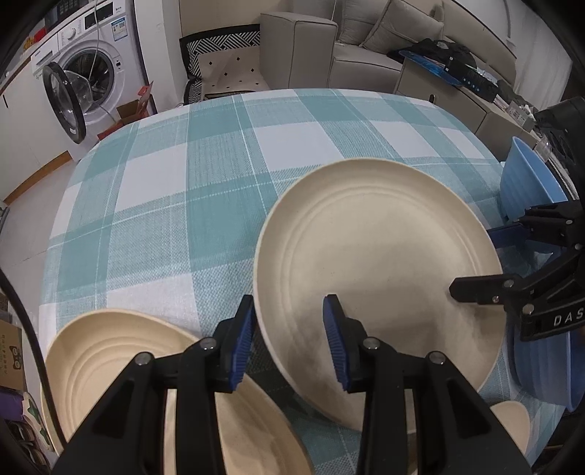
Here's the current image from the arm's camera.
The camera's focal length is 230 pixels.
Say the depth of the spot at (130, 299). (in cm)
12.6
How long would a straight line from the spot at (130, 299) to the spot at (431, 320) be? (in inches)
8.4
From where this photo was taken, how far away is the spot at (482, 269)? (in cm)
13.5
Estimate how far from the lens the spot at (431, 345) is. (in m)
0.120
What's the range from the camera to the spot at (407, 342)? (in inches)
4.8
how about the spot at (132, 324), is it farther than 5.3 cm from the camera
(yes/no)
yes
